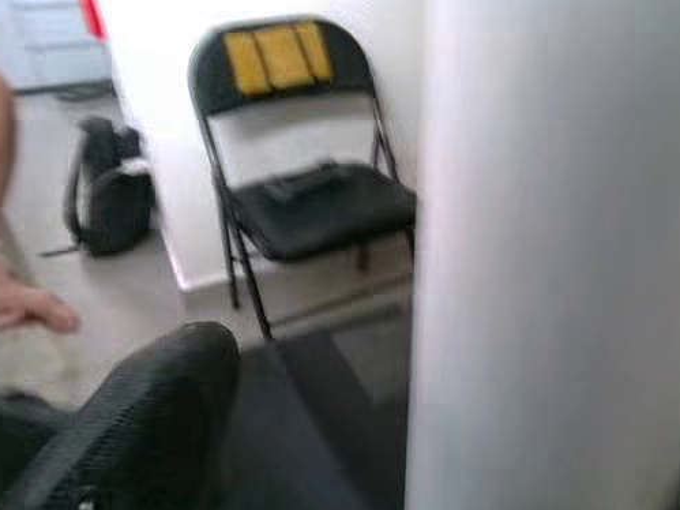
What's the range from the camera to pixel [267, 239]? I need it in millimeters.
931 millimeters

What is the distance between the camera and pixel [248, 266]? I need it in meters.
1.015 meters

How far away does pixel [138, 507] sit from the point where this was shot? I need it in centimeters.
6.2 centimeters

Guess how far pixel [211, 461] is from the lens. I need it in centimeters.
7.5 centimeters

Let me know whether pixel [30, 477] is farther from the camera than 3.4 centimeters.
Yes

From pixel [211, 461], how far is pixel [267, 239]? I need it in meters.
0.864 meters

